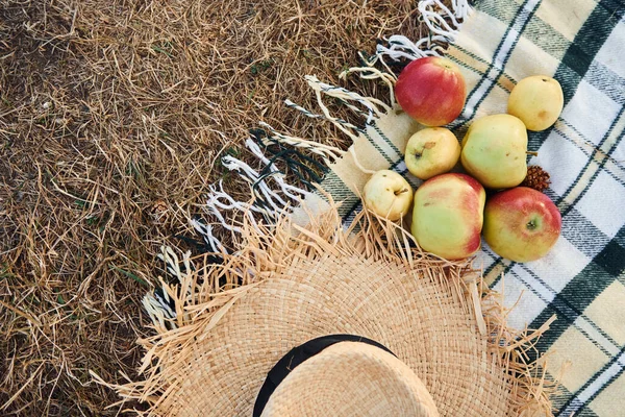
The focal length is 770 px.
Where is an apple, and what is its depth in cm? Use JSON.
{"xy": [449, 216], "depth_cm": 78.8}
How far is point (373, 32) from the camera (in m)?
0.906
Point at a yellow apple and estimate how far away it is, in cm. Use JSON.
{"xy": [496, 151], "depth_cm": 80.2}
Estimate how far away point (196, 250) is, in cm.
87.3
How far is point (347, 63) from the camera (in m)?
0.902
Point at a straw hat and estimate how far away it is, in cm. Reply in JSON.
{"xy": [323, 307], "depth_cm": 77.8}
